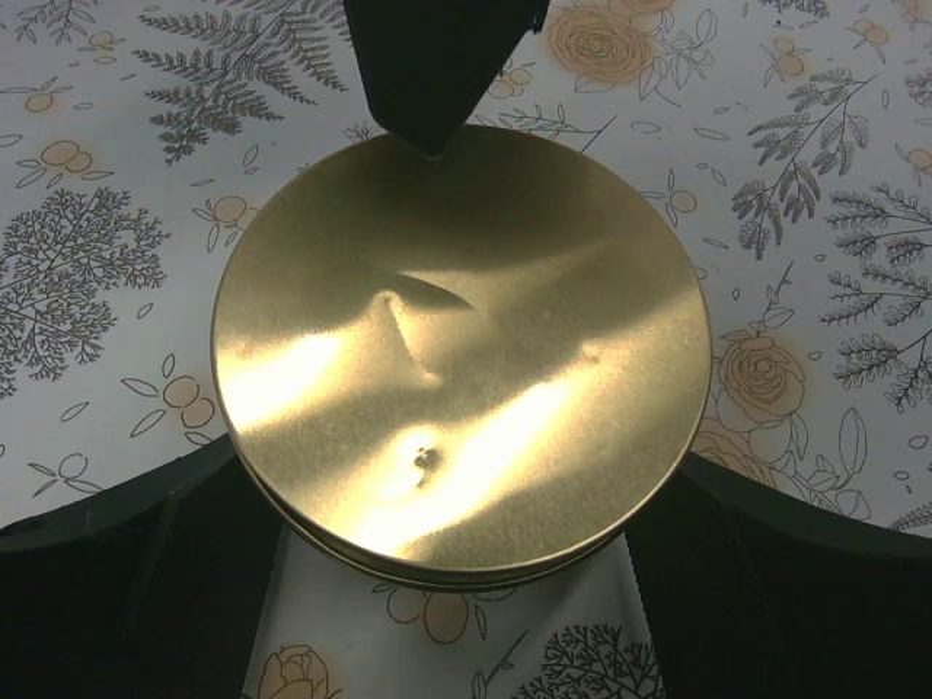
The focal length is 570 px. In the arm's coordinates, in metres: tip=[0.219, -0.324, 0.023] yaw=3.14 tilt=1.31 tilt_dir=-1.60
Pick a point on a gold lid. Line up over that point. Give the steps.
Gold lid: pixel (463, 342)
Where the gripper would land: (449, 423)
Gap right in the image ≈ -0.003 m
Gap up in the image ≈ -0.006 m, after correcting for the viewing angle (in raw pixels, the point is above the landing spot)
Image right, in the arm's axes = (cos(yaw), sin(yaw)) = (cos(3.14), sin(3.14)) = (-1.000, 0.002)
Image up, in the arm's axes = (-sin(yaw), cos(yaw)) = (-0.002, -1.000)
Move = gap right × image right + gap up × image up = -0.003 × (-1.000, 0.002) + (-0.006) × (-0.002, -1.000) = (0.003, 0.006) m
New position = tip + move = (0.219, -0.324) + (0.003, 0.006) = (0.222, -0.318) m
Distance to move = √(0.003² + 0.006²) = 0.007 m
Lined up already (within 0.02 m)? 0.007 < 0.02, so yes
